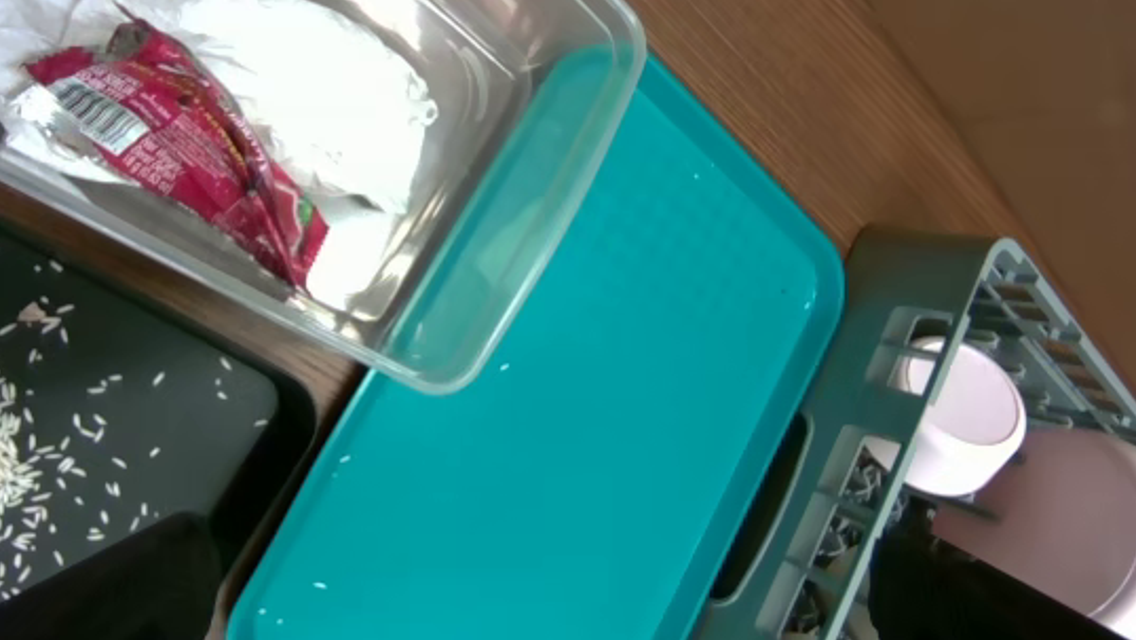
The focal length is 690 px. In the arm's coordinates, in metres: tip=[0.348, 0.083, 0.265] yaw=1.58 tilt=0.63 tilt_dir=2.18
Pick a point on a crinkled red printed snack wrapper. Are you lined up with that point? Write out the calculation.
Crinkled red printed snack wrapper: pixel (153, 108)
Where the gripper would land if lowered straight down: (252, 318)
Offset right in the picture ~ -0.039 m
Offset up in the picture ~ 0.087 m
Picture right, in the arm's axes = (cos(yaw), sin(yaw)) = (cos(1.58), sin(1.58)) = (-0.009, 1.000)
Picture up, in the arm's axes = (-sin(yaw), cos(yaw)) = (-1.000, -0.009)
Move = offset right * picture right + offset up * picture up = -0.039 * (-0.009, 1.000) + 0.087 * (-1.000, -0.009) = (-0.087, -0.040) m
Target = tip + move = (0.348, 0.083) + (-0.087, -0.040) = (0.261, 0.043) m
Length of the move = sqrt((-0.087)**2 + (-0.040)**2) = 0.096 m
Lined up (within 0.02 m)? 0.096 >= 0.02, so no
